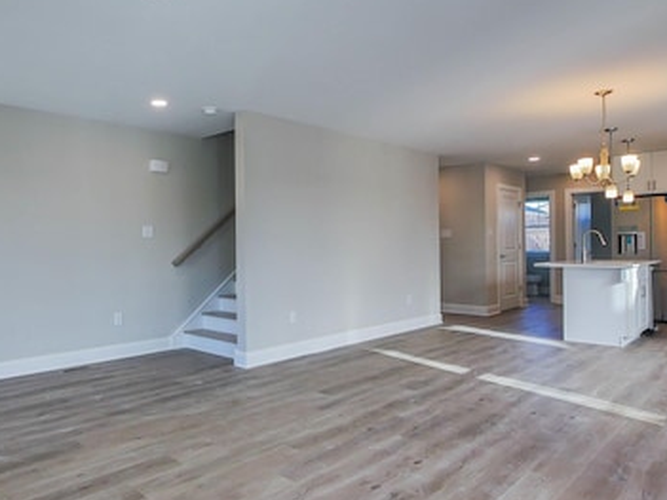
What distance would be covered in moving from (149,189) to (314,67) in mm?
2434

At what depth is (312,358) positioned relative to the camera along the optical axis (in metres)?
5.26

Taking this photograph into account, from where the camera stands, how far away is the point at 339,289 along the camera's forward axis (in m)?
5.98

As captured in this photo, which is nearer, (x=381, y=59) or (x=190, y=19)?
(x=190, y=19)

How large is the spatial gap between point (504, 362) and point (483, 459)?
247 cm

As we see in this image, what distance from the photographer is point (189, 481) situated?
245cm

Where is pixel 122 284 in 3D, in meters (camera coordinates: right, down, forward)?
(-2.17, 0.35, 5.04)

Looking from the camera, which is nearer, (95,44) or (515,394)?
(95,44)

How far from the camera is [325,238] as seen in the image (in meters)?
5.80

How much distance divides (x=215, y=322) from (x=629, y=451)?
3.84 metres

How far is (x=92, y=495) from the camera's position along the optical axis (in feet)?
7.35

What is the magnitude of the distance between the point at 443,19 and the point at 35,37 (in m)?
2.40

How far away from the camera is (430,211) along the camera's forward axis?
7641 millimetres

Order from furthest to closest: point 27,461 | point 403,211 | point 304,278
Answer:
point 403,211 > point 304,278 > point 27,461

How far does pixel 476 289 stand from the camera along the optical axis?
8.76 metres

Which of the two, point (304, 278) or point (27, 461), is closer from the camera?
point (27, 461)

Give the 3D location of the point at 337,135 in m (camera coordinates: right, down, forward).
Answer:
(0.00, -1.29, 6.02)

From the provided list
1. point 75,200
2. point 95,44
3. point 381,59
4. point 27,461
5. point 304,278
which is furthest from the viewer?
point 304,278

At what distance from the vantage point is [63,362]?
4502mm

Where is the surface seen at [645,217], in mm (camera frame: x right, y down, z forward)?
(4174, -441, 8215)

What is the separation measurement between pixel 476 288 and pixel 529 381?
421 centimetres

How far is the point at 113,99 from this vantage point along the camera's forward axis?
4193 mm

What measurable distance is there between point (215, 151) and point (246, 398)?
3247 mm
